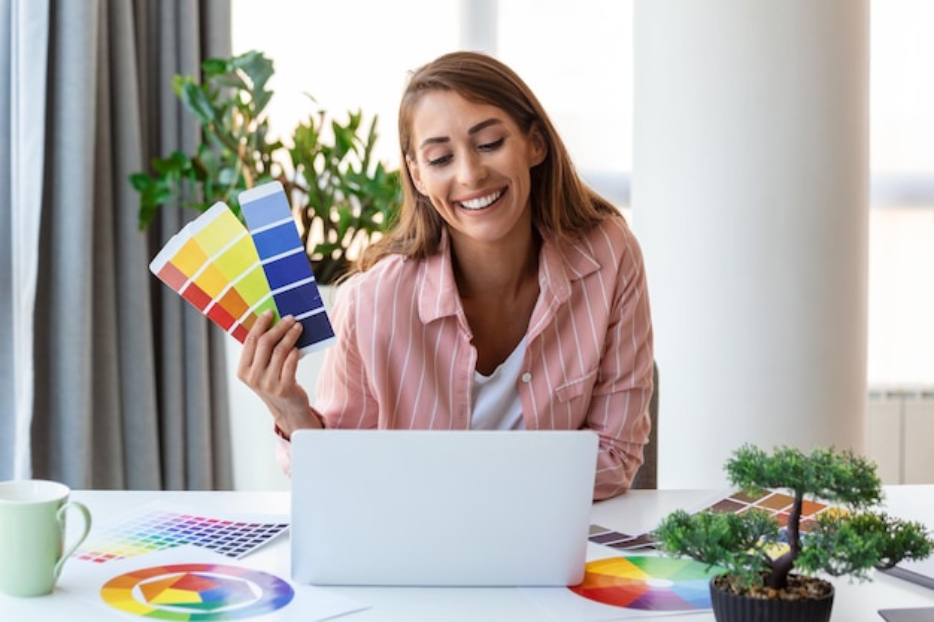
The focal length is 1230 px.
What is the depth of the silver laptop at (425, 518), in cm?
124.1
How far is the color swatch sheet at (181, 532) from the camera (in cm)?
145.4
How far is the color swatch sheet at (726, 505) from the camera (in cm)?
152.9
